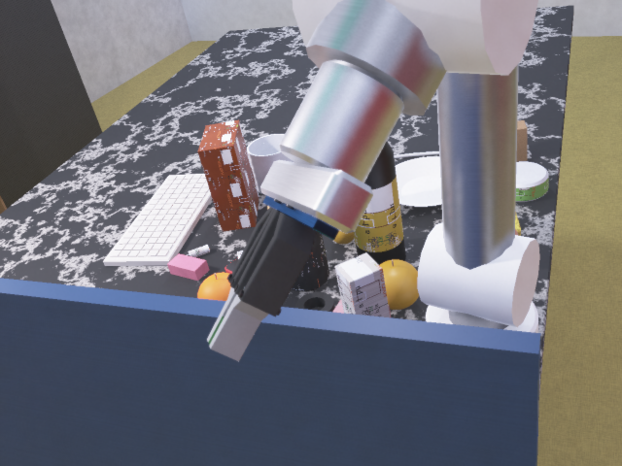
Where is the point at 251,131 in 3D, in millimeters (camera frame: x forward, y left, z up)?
(1531, 141, 240)

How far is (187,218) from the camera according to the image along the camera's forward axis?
1.213 metres

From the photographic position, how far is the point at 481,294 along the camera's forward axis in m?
0.752

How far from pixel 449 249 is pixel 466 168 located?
0.118 m

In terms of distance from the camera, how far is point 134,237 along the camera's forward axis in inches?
46.90

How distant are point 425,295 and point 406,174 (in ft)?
1.497

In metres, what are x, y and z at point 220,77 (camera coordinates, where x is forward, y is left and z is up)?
(1.891, 0.265, 0.455)

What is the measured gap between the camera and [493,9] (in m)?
0.345

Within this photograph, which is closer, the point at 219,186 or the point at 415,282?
the point at 415,282

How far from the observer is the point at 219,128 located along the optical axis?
1156 millimetres

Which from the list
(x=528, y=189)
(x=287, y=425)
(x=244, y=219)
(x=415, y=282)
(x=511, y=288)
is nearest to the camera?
(x=287, y=425)

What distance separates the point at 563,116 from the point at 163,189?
82.9 cm

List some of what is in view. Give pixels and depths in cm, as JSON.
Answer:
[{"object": "box", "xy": [229, 175], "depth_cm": 111.8}, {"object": "block", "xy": [188, 267], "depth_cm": 107.0}, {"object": "keyboard", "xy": [163, 223], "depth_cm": 121.3}]

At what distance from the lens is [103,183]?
143.9 centimetres

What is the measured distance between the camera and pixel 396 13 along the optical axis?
13.95 inches

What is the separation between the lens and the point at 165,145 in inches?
61.22

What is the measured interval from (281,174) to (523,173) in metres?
0.781

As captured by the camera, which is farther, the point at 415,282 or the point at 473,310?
the point at 415,282
